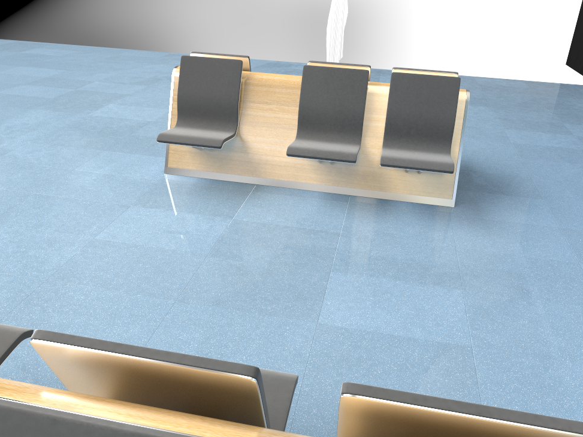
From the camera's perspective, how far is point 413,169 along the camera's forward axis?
141 inches

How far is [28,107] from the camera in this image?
19.2ft

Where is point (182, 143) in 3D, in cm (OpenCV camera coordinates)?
(-79, -54, 383)

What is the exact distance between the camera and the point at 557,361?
2.44m

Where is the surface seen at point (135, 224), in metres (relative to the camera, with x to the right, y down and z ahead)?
(-1.02, 0.04, 3.48)

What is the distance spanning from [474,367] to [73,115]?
4.85m

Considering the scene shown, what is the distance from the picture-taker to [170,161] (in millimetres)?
4273

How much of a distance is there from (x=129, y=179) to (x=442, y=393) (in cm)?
290

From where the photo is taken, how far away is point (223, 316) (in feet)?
8.65

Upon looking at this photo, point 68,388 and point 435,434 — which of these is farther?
point 68,388

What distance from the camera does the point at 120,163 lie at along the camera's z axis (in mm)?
4460

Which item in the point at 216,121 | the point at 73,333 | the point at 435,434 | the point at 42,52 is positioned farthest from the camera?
the point at 42,52

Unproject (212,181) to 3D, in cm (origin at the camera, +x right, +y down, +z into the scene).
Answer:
(-62, -30, 419)

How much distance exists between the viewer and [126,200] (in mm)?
3801

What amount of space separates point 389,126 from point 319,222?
36.3 inches

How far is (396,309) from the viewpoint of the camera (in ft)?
9.03

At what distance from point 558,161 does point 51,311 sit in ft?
14.7

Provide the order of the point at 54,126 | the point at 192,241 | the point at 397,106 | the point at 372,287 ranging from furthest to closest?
the point at 54,126 > the point at 397,106 > the point at 192,241 > the point at 372,287

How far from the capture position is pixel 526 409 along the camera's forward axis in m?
2.17

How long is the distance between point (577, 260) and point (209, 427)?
2.97m

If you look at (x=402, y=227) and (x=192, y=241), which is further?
(x=402, y=227)

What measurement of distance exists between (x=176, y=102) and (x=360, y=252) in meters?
1.99

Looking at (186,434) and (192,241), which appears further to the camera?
(192,241)
